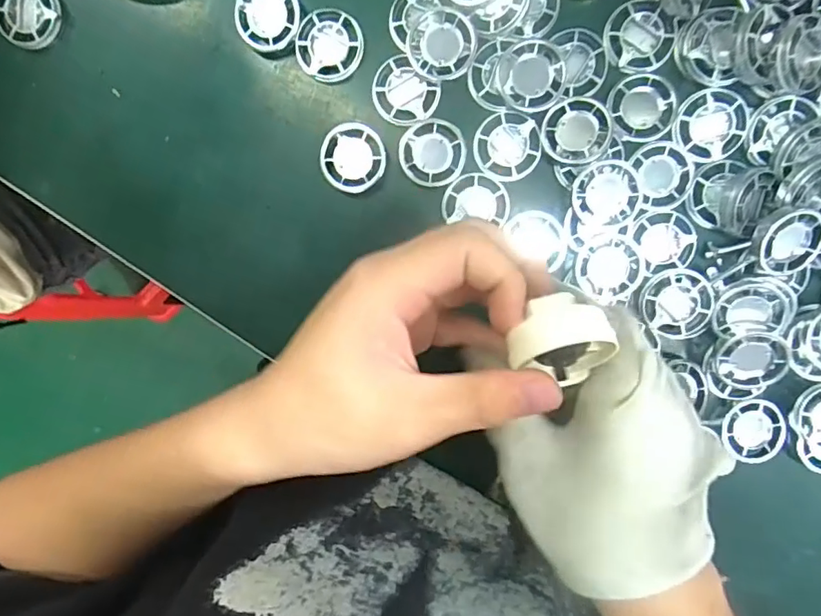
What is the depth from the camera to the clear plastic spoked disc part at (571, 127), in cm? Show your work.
Edges: (540, 131), (612, 131)
Real size parallel to the image plane ≈ 4.1 cm
Size in pixels = 612 − 540 = 72 px
Focal length ≈ 540 px
Depth = focal length × real size / size in pixels = 540 × 4.1 / 72 = 30.8 cm
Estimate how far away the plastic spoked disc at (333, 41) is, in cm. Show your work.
Edges: (329, 8), (329, 84)
Real size parallel to the image plane ≈ 4.5 cm
Size in pixels = 84 − 8 = 76 px
Depth = focal length × real size / size in pixels = 540 × 4.5 / 76 = 32.0 cm
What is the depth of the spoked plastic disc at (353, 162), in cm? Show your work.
Edges: (353, 122), (353, 194)
Real size parallel to the image plane ≈ 4.3 cm
Size in pixels = 194 − 122 = 72 px
Depth = focal length × real size / size in pixels = 540 × 4.3 / 72 = 32.2 cm
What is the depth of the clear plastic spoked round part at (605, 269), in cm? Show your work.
Edges: (574, 269), (645, 269)
Real size parallel to the image plane ≈ 4.2 cm
Size in pixels = 645 − 574 = 71 px
Depth = focal length × real size / size in pixels = 540 × 4.2 / 71 = 31.9 cm
